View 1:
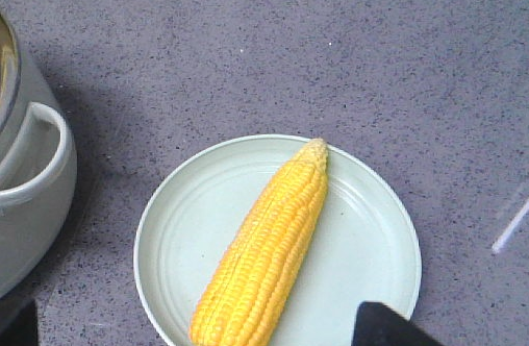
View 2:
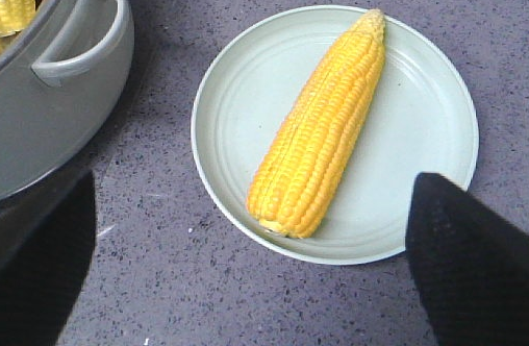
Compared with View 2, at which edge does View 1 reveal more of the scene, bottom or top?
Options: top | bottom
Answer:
top
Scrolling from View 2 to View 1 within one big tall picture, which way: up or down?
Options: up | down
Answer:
up
